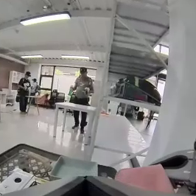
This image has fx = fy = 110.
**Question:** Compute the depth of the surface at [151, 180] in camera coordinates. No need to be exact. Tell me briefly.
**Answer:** Around 165mm.

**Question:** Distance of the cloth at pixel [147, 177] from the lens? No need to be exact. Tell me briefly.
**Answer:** Around 178mm.

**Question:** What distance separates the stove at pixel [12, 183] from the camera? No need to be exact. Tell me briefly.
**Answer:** Depth: 202mm.

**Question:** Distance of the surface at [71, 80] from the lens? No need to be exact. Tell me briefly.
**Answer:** 4803mm, roughly.

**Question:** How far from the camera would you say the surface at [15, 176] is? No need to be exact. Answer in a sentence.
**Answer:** Its depth is about 235mm.

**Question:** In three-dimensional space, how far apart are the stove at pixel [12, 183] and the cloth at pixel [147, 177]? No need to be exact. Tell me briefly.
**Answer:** Just about 366mm.

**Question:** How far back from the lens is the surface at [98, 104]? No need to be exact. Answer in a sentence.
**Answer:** It's roughly 827mm from the lens.

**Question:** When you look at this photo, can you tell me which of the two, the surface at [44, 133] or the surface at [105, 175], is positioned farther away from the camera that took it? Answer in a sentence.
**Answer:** My answer is the surface at [44, 133].

